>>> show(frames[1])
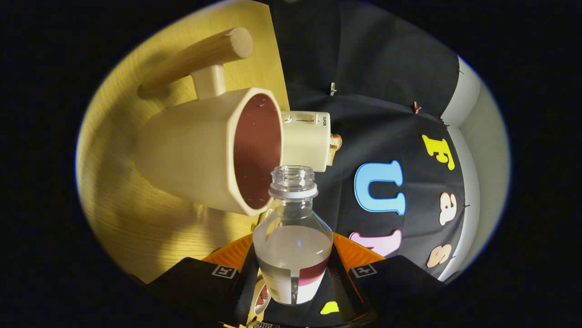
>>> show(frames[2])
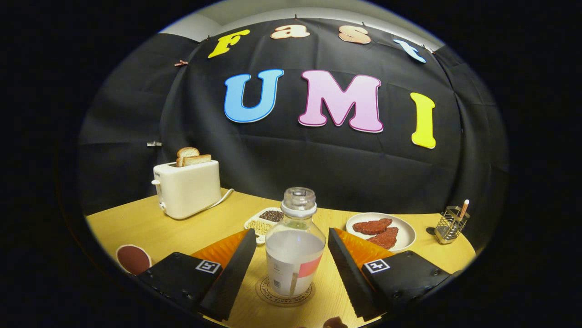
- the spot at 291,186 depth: 62.0cm.
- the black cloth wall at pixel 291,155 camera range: 60.4cm.
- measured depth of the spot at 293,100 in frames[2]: 57.5cm.
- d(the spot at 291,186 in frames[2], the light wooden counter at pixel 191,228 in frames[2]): 43.1cm.
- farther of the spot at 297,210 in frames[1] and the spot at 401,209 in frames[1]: The spot at 401,209 in frames[1].
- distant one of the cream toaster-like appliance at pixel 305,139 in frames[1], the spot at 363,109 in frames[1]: The spot at 363,109 in frames[1].
